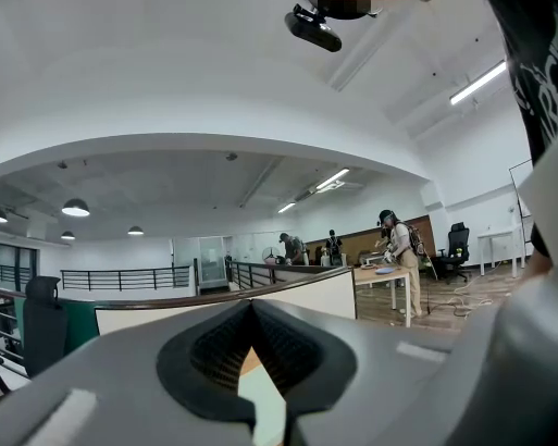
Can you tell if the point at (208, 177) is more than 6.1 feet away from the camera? Yep.
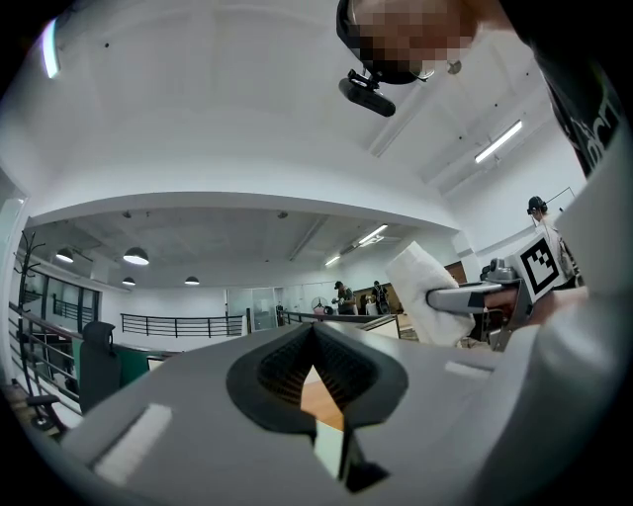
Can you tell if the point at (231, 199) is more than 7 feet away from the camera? Nope.
